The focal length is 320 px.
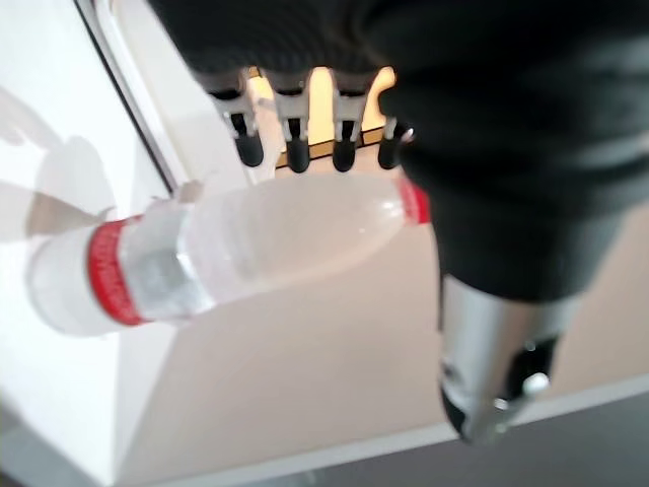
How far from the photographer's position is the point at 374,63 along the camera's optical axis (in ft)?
0.206

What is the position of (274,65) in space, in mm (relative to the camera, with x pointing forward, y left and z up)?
(75, 13, 46)

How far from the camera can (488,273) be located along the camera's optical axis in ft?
0.206

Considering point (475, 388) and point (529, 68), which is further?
point (475, 388)

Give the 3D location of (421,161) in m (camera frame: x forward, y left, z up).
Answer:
(0.061, -0.017, 0.019)

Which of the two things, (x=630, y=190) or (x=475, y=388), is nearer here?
(x=630, y=190)

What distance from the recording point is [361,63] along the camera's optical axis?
2.67 inches

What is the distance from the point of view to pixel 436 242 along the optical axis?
0.071 metres

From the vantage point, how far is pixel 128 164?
11.04 inches

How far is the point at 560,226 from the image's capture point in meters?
0.053

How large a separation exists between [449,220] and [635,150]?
28 millimetres

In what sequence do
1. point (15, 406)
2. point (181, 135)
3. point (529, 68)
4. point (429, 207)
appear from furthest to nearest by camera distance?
point (181, 135), point (15, 406), point (429, 207), point (529, 68)

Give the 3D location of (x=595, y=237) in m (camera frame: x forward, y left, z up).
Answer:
(0.055, -0.045, 0.004)

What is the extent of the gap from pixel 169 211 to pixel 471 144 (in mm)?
147

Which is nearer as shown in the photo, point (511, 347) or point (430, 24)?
point (430, 24)

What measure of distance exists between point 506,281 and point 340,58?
0.190 ft

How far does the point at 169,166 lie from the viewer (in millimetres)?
335

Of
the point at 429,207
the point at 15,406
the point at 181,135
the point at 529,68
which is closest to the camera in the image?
the point at 529,68

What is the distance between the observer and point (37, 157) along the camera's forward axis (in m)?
0.183

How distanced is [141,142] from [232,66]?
0.294m

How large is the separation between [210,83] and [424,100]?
0.280 ft

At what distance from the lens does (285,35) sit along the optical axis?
66 millimetres
